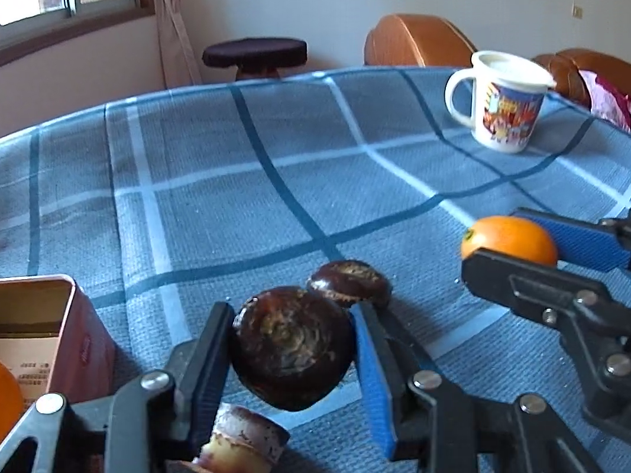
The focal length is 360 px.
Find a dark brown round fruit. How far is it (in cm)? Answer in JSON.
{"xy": [290, 339], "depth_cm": 10.1}
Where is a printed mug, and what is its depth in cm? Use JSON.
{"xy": [510, 86], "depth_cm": 30.0}
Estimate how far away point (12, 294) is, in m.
0.146
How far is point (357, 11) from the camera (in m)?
2.025
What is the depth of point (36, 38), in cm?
101.2
